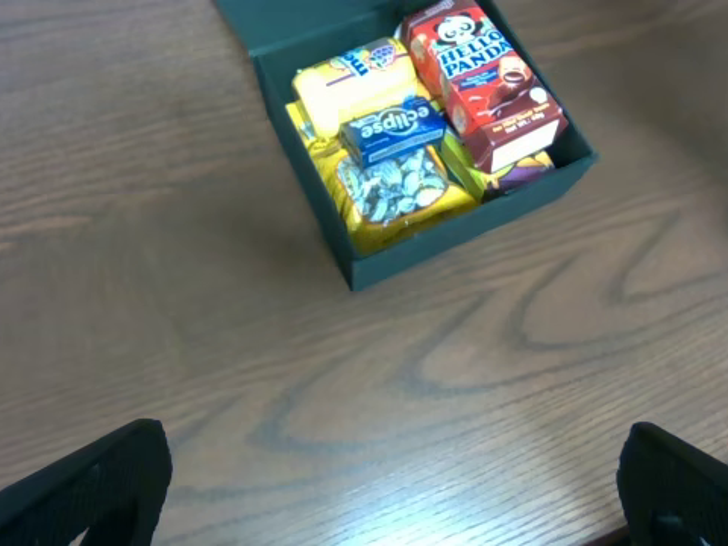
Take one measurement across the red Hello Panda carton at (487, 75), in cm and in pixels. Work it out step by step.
True span: about 6.4 cm
Endpoints: (443, 102), (520, 56)
Apparent span = sqrt((520 - 443)^2 + (102 - 56)^2) = 90 px
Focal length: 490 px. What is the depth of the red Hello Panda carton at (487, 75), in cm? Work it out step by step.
Distance = focal length * true span / apparent span = 490 * 6.4 / 90 = 34.8 cm
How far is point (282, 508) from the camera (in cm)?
35.5
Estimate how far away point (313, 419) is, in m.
0.37
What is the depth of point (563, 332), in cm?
40.5
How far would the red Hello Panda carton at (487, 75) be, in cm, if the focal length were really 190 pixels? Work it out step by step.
Distance = focal length * true span / apparent span = 190 * 6.4 / 90 = 13.5 cm
